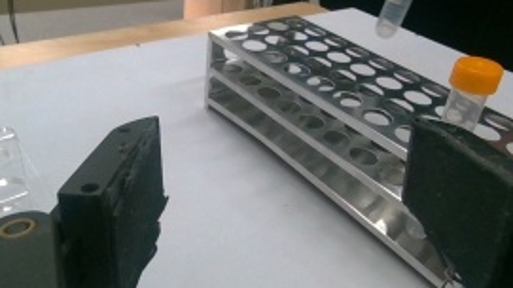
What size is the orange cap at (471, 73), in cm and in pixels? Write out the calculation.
Real span ≈ 1.9 cm
Endpoints: (455, 68), (498, 82)
Span in the image = √((498 - 455)² + (82 - 68)²) = 45 px
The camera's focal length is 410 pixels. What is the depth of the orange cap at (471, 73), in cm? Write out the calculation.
Depth = focal length · real span / span in the image = 410 · 1.9 / 45 = 17.3 cm
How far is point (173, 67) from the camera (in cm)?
43.6
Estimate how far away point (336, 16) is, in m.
0.645
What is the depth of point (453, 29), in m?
1.154
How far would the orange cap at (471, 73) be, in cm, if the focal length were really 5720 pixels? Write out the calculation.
Depth = focal length · real span / span in the image = 5720 · 1.9 / 45 = 241.5 cm
